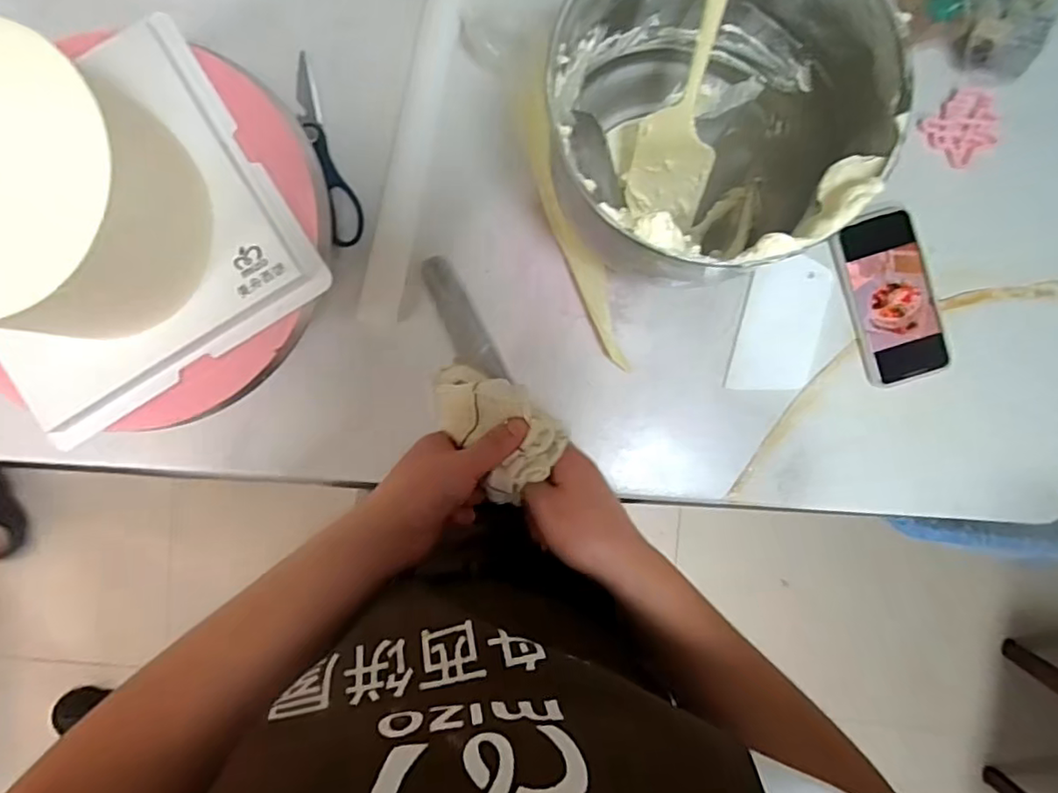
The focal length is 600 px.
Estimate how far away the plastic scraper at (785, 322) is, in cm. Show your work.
Edges: (799, 255), (765, 390)
Real size parallel to the image plane ≈ 13.4 cm
Size in the image = √((799 - 765)² + (390 - 255)²) = 139 px
Depth = focal length × real size / size in the image = 600 × 13.4 / 139 = 57.8 cm
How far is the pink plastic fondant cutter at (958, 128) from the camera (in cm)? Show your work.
Edges: (932, 149), (991, 94)
Real size parallel to the image plane ≈ 7.5 cm
Size in the image = √((991 - 932)² + (149 - 94)²) = 81 px
Depth = focal length × real size / size in the image = 600 × 7.5 / 81 = 55.6 cm
